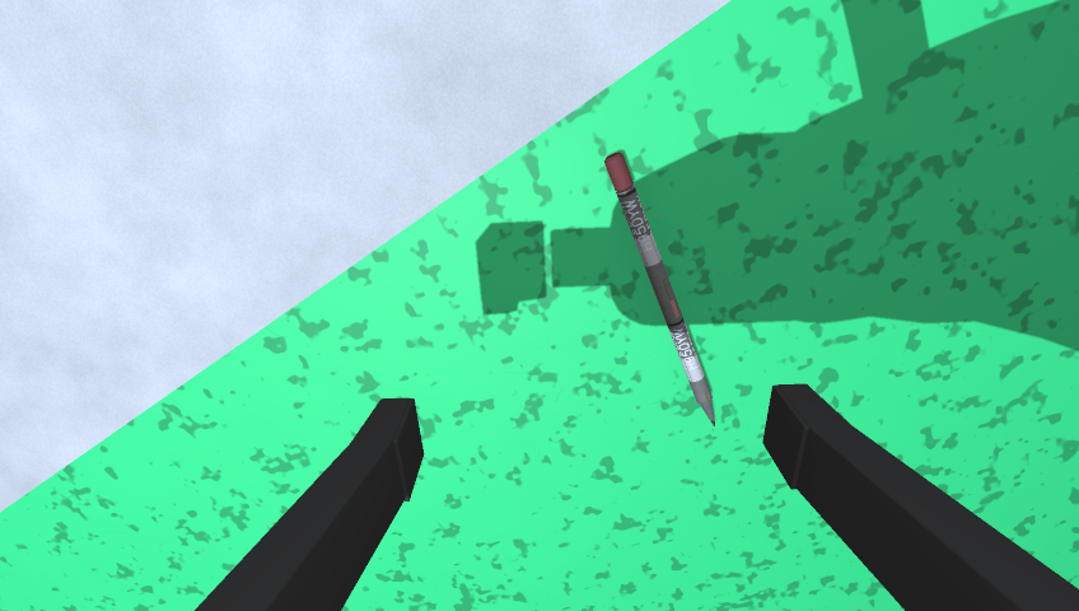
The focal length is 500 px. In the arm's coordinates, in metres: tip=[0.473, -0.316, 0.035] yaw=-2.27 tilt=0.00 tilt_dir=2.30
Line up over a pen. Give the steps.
Pen: at (659, 279)
Spot straight below the gripper: (574, 301)
Offset right in the picture ≈ 0.032 m
Offset up in the picture ≈ 0.011 m
Picture right, in the arm's axes = (cos(yaw), sin(yaw)) = (cos(-2.27), sin(-2.27)) = (-0.644, -0.765)
Picture up, in the arm's axes = (-sin(yaw), cos(yaw)) = (0.765, -0.644)
Move = offset right × picture right + offset up × picture up = 0.032 × (-0.644, -0.765) + 0.011 × (0.765, -0.644) = (-0.012, -0.032) m
New position = tip + move = (0.473, -0.316) + (-0.012, -0.032) = (0.461, -0.348) m
Length of the move = √((-0.012)² + (-0.032)²) = 0.034 m
Already lined up (within 0.02 m)? 0.034 ≥ 0.02, so no
